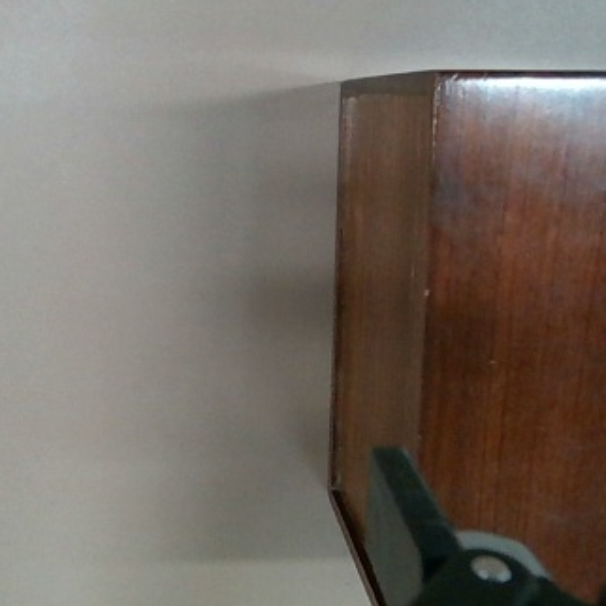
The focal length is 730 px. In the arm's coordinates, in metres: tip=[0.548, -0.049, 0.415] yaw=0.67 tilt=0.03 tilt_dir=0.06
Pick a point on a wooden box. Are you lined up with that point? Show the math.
Wooden box: pixel (565, 313)
Spot straight below the gripper: (171, 230)
Error right in the image ≈ 0.209 m
Error up in the image ≈ -0.019 m
Image right, in the arm's axes = (cos(yaw), sin(yaw)) = (cos(0.67), sin(0.67)) = (0.784, 0.621)
Image up, in the arm's axes = (-sin(yaw), cos(yaw)) = (-0.621, 0.784)
Move = error right · image right + error up · image up = 0.209 · (0.784, 0.621) + (-0.019) · (-0.621, 0.784) = (0.176, 0.115) m
Goal = tip + move = (0.548, -0.049) + (0.176, 0.115) = (0.724, 0.066) m
Distance to move = √(0.176² + 0.115²) = 0.210 m
Lined up (within 0.02 m)? 0.210 ≥ 0.02, so no
